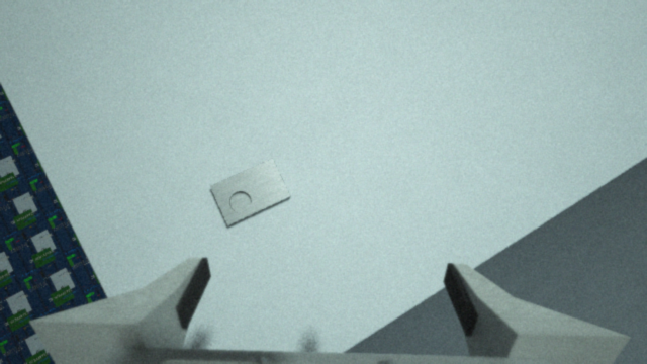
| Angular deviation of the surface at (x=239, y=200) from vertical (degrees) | 89 |
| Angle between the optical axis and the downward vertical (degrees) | 8 |
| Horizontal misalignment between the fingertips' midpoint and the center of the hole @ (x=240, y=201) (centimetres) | 8.7 |
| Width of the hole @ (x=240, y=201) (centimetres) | 2.4 |
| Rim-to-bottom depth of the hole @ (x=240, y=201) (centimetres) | 0.5 |
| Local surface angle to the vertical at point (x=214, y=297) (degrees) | 90 |
